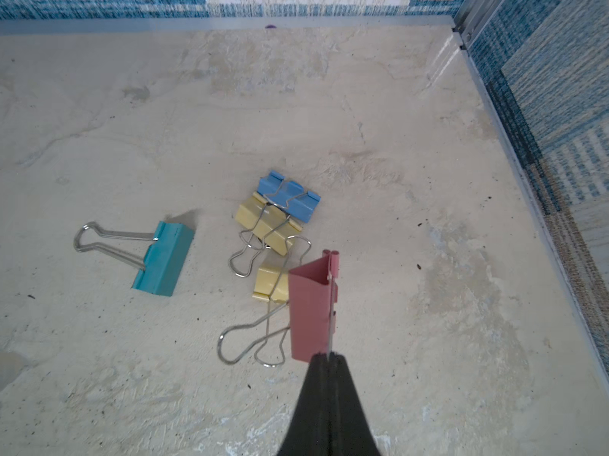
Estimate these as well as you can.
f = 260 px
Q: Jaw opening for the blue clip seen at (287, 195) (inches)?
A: Looks like 1.1in.
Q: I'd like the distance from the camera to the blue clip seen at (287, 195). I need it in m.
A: 0.222m from the camera.
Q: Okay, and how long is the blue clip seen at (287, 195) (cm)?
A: 5.2cm or so.
